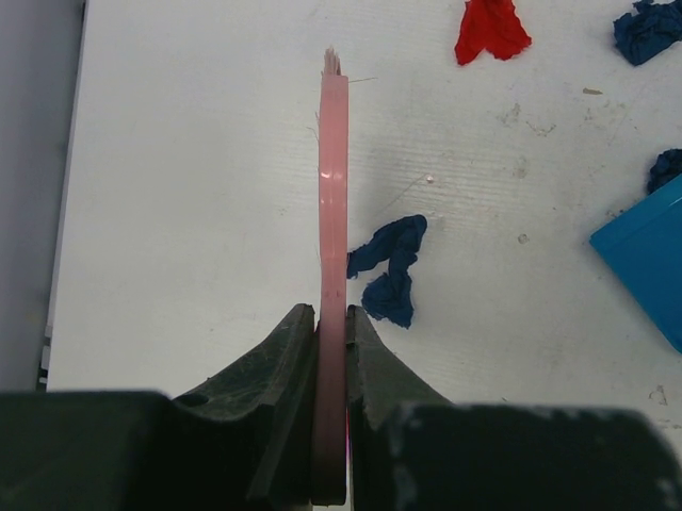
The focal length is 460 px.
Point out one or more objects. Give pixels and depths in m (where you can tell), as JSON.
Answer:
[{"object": "red scrap", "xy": [491, 26], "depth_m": 0.317}, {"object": "twisted dark blue scrap", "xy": [390, 266], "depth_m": 0.334}, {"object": "pink brush", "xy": [331, 192]}]

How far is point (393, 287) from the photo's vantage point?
336mm

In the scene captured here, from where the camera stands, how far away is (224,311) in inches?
14.42

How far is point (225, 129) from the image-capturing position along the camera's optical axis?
1.183ft

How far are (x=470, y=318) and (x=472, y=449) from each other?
315 mm

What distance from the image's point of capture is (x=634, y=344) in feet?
1.029

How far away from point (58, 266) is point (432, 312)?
0.317 meters

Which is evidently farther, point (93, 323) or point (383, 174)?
point (93, 323)

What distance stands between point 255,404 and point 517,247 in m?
0.292

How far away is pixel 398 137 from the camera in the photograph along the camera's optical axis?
0.337m

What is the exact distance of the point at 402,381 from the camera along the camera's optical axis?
0.084 meters

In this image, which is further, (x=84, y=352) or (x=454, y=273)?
(x=84, y=352)

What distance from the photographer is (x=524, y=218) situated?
0.324 m

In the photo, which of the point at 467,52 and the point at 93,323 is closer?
the point at 467,52

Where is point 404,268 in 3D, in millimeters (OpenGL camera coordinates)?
(46, -10, -334)

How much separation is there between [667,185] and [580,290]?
0.086 metres

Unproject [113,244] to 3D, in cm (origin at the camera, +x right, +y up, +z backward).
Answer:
(-18.8, 0.9, -38.1)

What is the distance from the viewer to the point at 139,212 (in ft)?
1.235
